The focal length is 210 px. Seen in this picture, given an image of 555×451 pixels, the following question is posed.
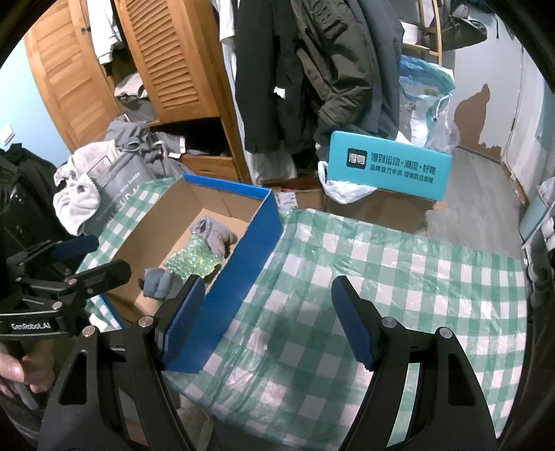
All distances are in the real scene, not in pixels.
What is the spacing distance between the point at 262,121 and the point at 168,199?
0.369 meters

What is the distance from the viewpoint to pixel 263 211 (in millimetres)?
322

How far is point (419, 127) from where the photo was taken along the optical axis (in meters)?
0.421

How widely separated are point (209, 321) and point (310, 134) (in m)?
0.572

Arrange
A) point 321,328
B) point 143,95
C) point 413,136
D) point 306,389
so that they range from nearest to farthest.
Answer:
point 306,389 < point 321,328 < point 413,136 < point 143,95

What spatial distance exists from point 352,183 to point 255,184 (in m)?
0.464

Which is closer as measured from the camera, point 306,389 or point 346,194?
point 306,389

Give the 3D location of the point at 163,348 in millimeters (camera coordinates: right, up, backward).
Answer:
(-40, -47, -65)

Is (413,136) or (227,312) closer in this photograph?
(227,312)

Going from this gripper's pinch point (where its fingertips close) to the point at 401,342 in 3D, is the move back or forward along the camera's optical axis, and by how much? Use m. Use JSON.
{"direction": "back", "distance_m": 0.069}

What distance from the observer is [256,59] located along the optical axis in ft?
1.532

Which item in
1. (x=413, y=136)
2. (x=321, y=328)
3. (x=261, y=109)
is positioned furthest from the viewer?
(x=261, y=109)

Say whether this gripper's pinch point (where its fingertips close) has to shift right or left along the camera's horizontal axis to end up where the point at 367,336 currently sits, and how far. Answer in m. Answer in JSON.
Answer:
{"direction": "right", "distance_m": 0.037}

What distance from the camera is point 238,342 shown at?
29.3cm

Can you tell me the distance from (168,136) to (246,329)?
1.071 meters

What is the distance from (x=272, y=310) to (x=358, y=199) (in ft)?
1.282

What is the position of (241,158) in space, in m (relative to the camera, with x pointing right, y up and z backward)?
(-0.120, 0.298, -0.929)

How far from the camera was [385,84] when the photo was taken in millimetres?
375

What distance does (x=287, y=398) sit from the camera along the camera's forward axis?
231mm

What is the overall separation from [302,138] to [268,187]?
34.8cm

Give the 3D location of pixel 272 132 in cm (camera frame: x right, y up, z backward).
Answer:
(1.2, 28.4, -62.0)

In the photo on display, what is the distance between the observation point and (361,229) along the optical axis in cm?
37.9

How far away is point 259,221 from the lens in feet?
1.040

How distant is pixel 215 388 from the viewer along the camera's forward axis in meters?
0.245

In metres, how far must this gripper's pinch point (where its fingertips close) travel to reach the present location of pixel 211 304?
0.162

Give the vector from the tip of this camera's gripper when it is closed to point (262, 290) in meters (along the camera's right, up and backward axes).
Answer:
(-0.011, -0.074, -0.217)

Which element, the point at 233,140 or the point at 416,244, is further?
the point at 233,140
